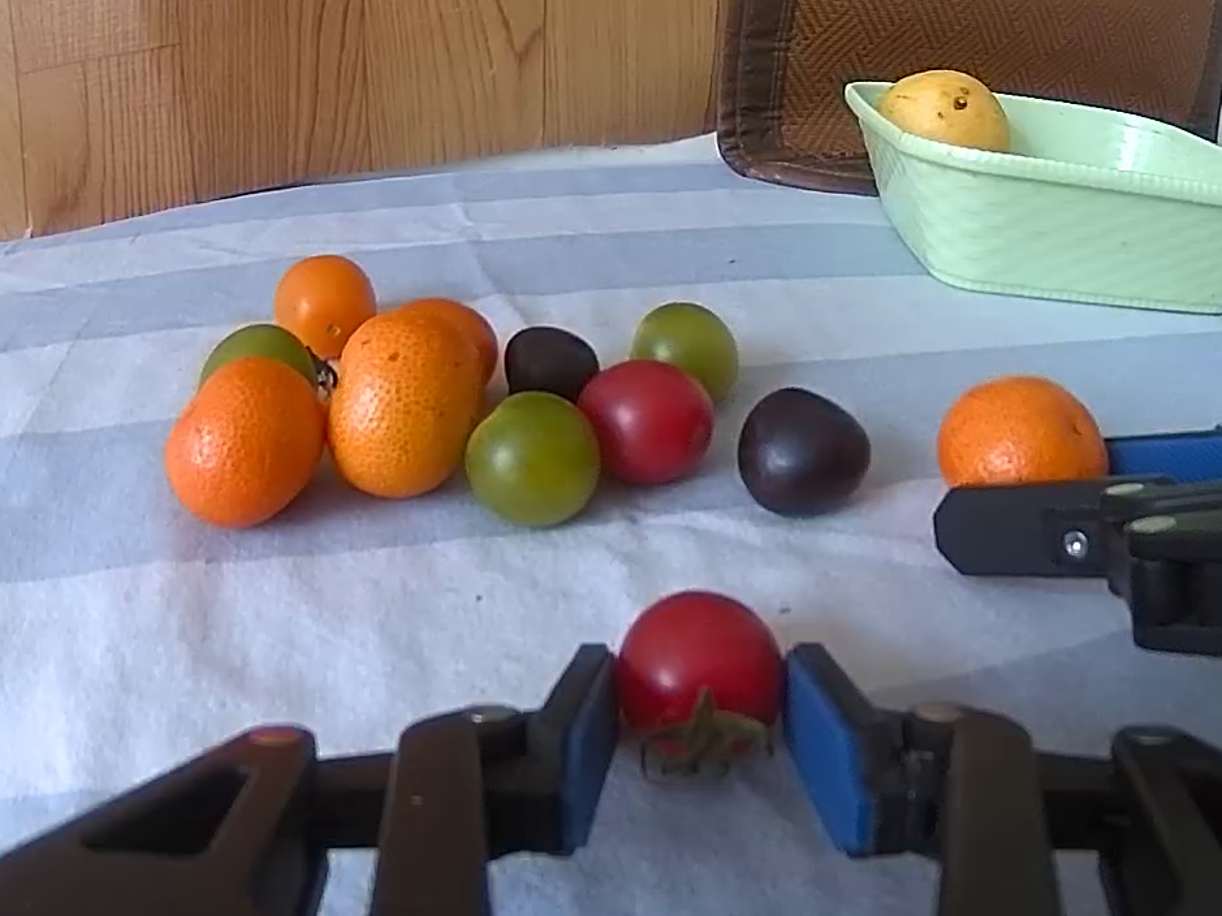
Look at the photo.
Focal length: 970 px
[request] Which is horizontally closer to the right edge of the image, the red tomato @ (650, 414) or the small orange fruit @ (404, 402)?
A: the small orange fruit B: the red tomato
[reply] B
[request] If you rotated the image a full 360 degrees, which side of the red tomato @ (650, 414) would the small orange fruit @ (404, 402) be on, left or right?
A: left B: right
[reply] A
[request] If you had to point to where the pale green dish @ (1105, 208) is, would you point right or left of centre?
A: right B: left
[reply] A
